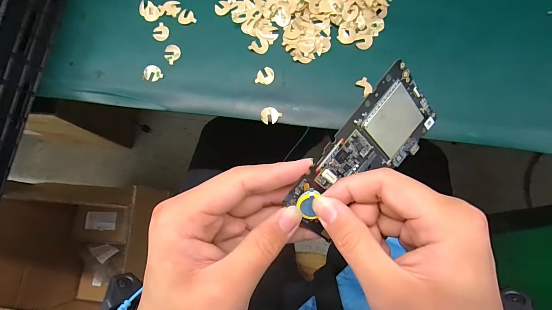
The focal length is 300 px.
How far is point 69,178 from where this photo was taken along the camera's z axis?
1.10 meters

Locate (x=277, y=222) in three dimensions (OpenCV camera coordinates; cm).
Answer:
(0.1, 4.3, 19.0)

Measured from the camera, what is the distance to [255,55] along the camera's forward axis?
0.31m

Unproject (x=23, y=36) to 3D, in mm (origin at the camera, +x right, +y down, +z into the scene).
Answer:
(-263, -124, 311)

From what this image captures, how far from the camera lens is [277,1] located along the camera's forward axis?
0.31m

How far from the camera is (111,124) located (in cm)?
92.4

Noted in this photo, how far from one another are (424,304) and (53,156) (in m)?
1.36

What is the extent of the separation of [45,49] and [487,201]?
3.897 feet

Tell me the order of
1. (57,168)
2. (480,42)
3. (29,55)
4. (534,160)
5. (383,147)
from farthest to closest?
(57,168) > (534,160) > (29,55) > (480,42) > (383,147)

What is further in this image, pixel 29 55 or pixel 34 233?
pixel 34 233

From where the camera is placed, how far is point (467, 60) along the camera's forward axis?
0.934ft

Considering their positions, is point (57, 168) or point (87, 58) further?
point (57, 168)

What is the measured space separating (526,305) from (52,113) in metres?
0.97

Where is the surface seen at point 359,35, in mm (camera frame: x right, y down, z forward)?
(85, -121, 302)

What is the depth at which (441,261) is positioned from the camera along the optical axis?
0.15m

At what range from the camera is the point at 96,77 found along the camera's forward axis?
32.6cm

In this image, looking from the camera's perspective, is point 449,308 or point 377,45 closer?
point 449,308

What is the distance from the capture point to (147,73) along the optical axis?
316mm

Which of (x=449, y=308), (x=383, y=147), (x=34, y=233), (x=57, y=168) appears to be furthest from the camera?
(x=57, y=168)

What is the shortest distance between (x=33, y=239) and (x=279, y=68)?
2.635 feet

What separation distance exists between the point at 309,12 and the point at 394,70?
0.497 feet

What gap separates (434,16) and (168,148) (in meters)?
0.98

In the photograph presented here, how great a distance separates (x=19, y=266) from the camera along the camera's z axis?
0.72 metres
